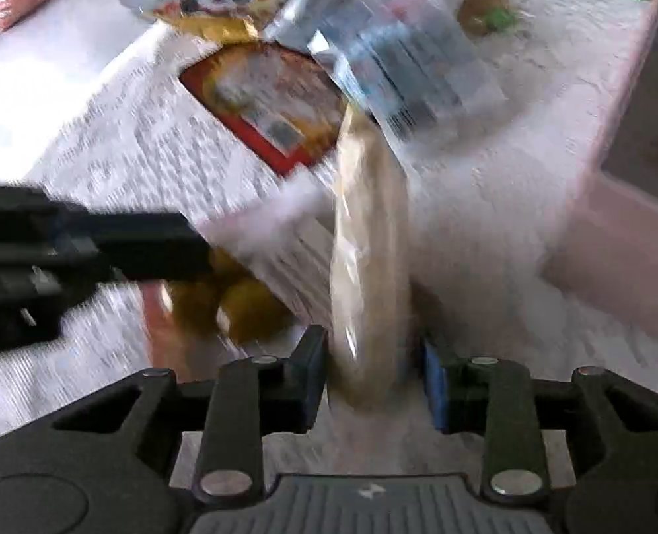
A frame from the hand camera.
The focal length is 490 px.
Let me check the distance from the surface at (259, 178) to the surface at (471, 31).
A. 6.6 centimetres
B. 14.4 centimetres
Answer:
B
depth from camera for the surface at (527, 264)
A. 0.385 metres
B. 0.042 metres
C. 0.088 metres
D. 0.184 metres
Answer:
D
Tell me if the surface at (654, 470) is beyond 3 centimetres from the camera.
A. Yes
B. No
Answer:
A
